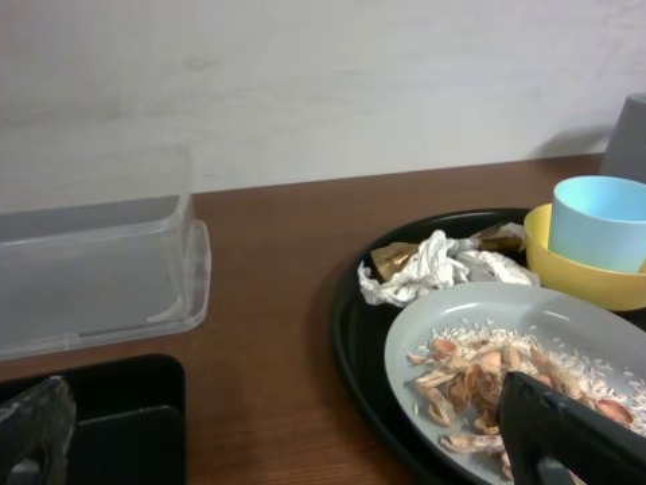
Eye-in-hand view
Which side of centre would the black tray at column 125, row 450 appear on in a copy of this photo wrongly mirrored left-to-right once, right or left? right
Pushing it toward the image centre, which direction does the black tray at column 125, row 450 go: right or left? right
